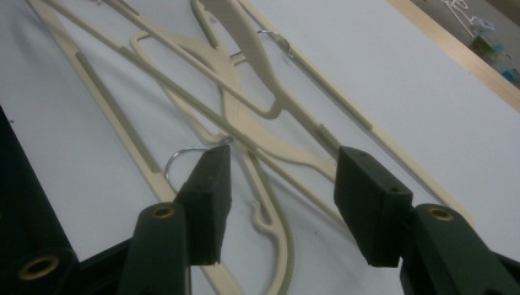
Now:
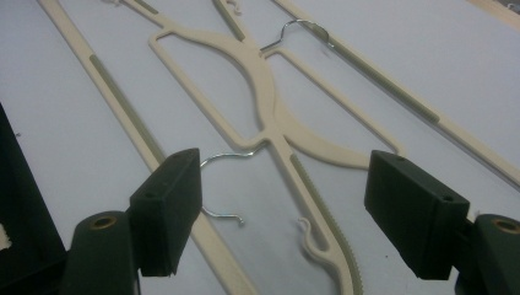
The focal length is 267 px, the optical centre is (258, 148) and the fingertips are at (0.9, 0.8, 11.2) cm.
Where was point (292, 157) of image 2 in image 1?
[250, 152]
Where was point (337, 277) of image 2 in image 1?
[277, 243]
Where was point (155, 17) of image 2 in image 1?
[136, 19]
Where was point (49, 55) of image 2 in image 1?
[37, 50]
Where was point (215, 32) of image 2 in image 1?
[191, 37]
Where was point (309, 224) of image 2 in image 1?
[259, 204]
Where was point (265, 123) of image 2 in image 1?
[230, 122]
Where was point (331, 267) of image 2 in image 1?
[273, 236]
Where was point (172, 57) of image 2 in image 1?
[151, 57]
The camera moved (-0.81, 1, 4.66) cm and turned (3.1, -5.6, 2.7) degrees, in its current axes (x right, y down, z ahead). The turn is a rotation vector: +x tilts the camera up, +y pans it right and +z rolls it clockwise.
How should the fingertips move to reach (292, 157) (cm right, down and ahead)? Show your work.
In image 1: (250, 152)
Lens distortion: small
Corrected for the turn = (250, 152) rotated by (-3.1, 5.6, -2.7) degrees = (277, 166)
Shift in x = 277 - 292 = -15 px
Pixels from centre = 277 - 258 = 19 px
Depth = (focal length × move right - pixels from centre × move ahead) / shift = (267 × (-0.81) - 19 × 4.66) / (-15) = (-216.27 - 88.54) / (-15) = -304.81 / (-15) = 20.3 cm
Right of the camera = (x - centre x) × depth / focal length = (292 - 258) × 20.3 / 267 = 2.6 cm
Down from the camera = (y - centre y) × depth / focal length = (157 - 148) × 20.3 / 267 = 0.7 cm
Offset = (right, down, depth) - fingertips = (2.6, 0.7, 20.3) - (0.9, 0.8, 11.2) = (1.7, -0.1, 9.1) cm
If I closed now, would that point be between the fingertips? no
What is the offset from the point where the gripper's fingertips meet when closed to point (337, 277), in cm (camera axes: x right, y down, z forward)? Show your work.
In image 1: (277, 243)
Lens distortion: small
Corrected for the turn = (277, 243) rotated by (-3.1, 5.6, -2.7) degrees = (309, 259)
Shift in x = 309 - 337 = -28 px
Pixels from centre = 309 - 258 = 51 px
Depth = (focal length × move right - pixels from centre × move ahead) / shift = (267 × (-0.81) - 51 × 4.66) / (-28) = (-216.27 - 237.66) / (-28) = -453.93 / (-28) = 16.2 cm
Right of the camera = (x - centre x) × depth / focal length = (337 - 258) × 16.2 / 267 = 4.8 cm
Down from the camera = (y - centre y) × depth / focal length = (277 - 148) × 16.2 / 267 = 7.8 cm
Offset = (right, down, depth) - fingertips = (4.8, 7.8, 16.2) - (0.9, 0.8, 11.2) = (3.9, 7.0, 5.0) cm
If I closed now, would that point be between the fingertips? no
